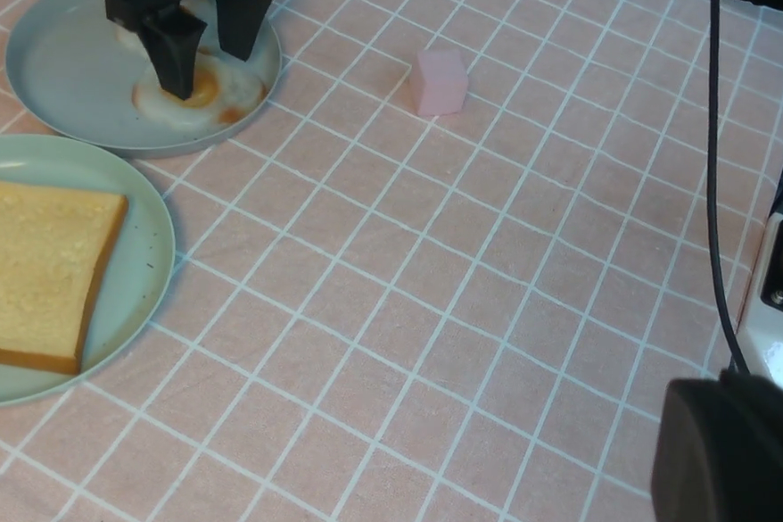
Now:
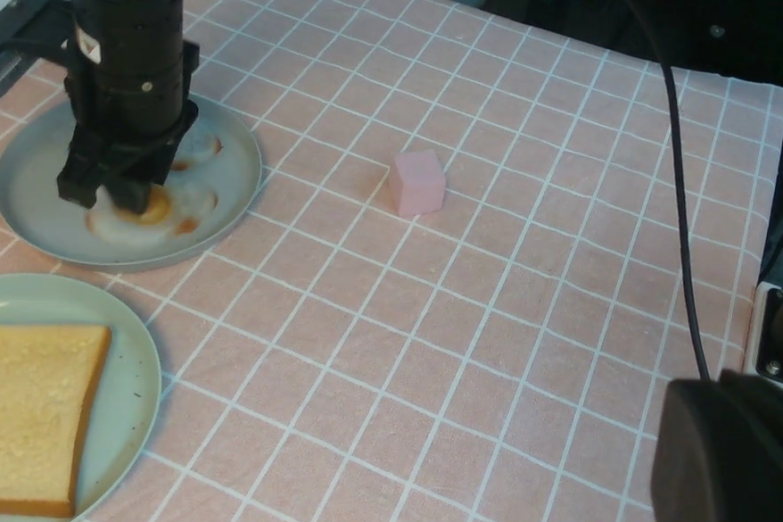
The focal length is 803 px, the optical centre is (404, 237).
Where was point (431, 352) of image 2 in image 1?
[441, 251]
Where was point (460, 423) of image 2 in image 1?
[466, 321]
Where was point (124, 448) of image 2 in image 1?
[133, 319]
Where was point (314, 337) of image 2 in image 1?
[326, 228]
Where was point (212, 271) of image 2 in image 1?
[226, 155]
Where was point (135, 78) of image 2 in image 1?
moved
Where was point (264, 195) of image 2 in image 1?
[283, 85]
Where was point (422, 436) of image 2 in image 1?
[428, 331]
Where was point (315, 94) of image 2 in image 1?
out of view
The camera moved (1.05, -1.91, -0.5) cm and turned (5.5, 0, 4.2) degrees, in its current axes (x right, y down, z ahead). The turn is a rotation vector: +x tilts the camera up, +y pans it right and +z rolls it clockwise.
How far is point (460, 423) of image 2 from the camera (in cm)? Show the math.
Match in image 1: (466, 321)
Lens distortion: small
Corrected for the turn = (466, 321) rotated by (-5.5, 0, -4.2) degrees = (476, 395)
Shift in y = 395 − 423 = -28 px
Pixels from centre = 395 − 237 = 158 px
Depth = (focal length × move down − pixels from centre × move ahead) ÷ shift = (803 × (-1.91) − 158 × (-0.5)) ÷ (-28) = (-1533.73 − (-79)) ÷ (-28) = -1454.73 ÷ (-28) = 52.0 cm
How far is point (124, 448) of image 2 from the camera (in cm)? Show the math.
Match in image 1: (133, 319)
Lens distortion: small
Corrected for the turn = (133, 319) rotated by (-5.5, 0, -4.2) degrees = (138, 418)
Shift in y = 418 − 448 = -30 px
Pixels from centre = 418 − 237 = 181 px
Depth = (focal length × move down − pixels from centre × move ahead) ÷ shift = (803 × (-1.91) − 181 × (-0.5)) ÷ (-30) = (-1533.73 − (-90.5)) ÷ (-30) = -1443.23 ÷ (-30) = 48.1 cm
